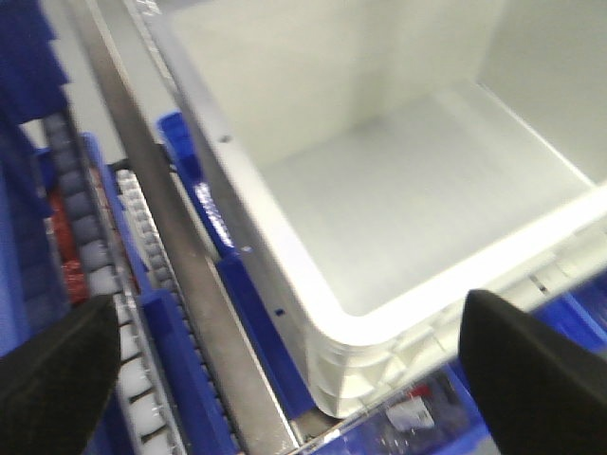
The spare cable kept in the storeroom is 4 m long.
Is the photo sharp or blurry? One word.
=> Blurry
Give the depth of the steel side rail seen at <180, 245> relative to the camera.
=> roughly 0.465 m
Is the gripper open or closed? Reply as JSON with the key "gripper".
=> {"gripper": "open"}
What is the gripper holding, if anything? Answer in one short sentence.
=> The gripper isn't holding anything.
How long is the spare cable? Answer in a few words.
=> 4 m long
